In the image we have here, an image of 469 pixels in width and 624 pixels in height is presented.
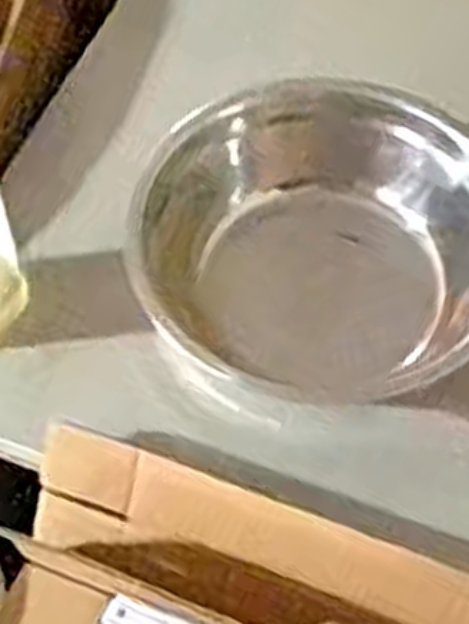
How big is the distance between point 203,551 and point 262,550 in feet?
0.12

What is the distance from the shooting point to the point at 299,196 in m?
0.80

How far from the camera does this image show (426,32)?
3.093ft

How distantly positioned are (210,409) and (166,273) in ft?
0.35

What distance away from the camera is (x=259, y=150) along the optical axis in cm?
78.0

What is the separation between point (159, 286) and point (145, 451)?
0.423 feet

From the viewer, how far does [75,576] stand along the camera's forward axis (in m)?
0.72

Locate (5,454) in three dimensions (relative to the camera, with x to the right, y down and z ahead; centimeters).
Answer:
(-14.8, 9.3, 73.6)

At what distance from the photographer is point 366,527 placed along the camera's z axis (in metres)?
0.71

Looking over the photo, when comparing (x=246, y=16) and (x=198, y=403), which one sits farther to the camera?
(x=246, y=16)

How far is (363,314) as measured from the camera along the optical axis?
87.2 centimetres

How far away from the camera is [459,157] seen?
2.414ft

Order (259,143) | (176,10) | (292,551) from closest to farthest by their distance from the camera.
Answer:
(292,551), (259,143), (176,10)

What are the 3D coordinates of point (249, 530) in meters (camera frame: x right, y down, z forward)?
(0.009, 0.135, 0.693)

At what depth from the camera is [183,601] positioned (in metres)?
0.70

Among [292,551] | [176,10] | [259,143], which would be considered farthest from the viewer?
[176,10]

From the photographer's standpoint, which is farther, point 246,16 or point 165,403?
point 246,16

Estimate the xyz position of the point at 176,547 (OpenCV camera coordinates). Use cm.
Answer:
(-3.6, 14.7, 70.1)

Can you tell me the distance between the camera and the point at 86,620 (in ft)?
2.34

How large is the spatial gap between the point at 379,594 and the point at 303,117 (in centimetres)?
31.9

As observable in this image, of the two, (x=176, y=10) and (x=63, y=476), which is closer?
(x=63, y=476)

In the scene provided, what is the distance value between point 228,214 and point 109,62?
0.635ft

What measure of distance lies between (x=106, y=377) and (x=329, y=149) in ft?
0.71
